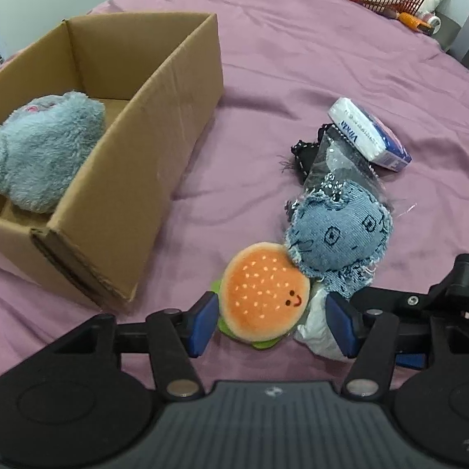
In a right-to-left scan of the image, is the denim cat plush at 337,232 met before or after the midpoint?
Before
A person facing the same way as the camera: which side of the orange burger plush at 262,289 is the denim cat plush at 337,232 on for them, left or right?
Right
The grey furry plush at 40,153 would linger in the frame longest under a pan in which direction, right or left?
Left
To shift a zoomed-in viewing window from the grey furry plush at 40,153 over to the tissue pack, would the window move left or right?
Right
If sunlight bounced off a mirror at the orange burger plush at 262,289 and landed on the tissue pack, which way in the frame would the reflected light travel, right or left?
Right
